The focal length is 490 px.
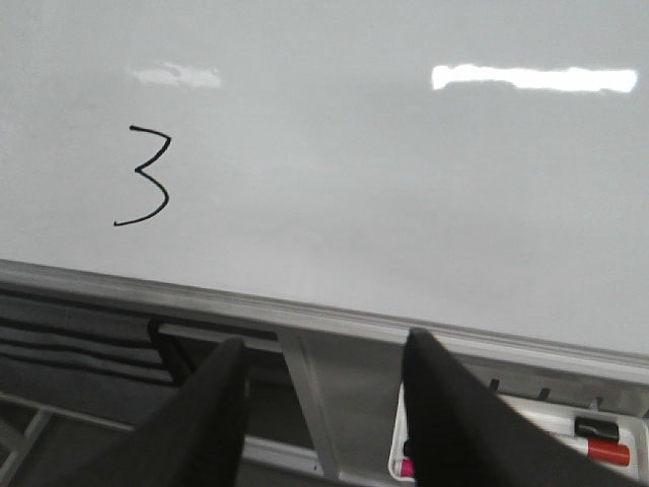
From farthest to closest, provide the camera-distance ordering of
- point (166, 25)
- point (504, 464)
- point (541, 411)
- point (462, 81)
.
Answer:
point (541, 411) → point (166, 25) → point (462, 81) → point (504, 464)

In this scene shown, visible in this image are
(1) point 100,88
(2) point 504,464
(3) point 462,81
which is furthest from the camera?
(1) point 100,88

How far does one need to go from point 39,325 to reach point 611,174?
572 mm

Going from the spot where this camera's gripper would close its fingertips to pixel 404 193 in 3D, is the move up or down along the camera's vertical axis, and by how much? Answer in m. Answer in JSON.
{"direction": "up", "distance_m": 0.057}

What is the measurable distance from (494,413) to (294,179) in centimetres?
26.4

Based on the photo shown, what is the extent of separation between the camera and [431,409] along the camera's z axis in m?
0.091

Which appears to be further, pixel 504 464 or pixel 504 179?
pixel 504 179

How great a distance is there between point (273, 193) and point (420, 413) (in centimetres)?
25.2

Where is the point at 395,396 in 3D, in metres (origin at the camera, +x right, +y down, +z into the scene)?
(0.066, 0.160, 0.489)

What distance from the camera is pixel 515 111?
10.99 inches

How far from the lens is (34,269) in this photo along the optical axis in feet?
1.361

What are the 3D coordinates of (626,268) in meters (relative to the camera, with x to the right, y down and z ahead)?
(0.170, 0.020, 0.287)

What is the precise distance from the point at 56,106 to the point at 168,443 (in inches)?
14.49

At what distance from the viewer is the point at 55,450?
1177 millimetres

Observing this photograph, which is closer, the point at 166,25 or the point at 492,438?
the point at 492,438

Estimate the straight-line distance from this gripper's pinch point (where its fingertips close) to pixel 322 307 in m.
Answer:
0.233

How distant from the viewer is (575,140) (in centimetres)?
27.5

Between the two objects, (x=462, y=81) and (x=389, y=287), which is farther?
(x=389, y=287)

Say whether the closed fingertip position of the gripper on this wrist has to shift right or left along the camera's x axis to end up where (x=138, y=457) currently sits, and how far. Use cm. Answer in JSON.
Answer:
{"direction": "left", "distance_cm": 2.7}

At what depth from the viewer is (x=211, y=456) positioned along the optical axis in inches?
3.06

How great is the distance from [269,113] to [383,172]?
0.084m

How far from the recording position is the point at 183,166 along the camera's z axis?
1.156 feet

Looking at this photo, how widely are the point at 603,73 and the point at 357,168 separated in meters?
0.143

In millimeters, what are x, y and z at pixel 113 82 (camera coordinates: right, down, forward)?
(-151, -105, 350)

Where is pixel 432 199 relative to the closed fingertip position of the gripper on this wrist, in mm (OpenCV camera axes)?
(64, -52, 190)

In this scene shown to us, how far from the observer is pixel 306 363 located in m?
0.474

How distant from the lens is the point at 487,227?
30.2 centimetres
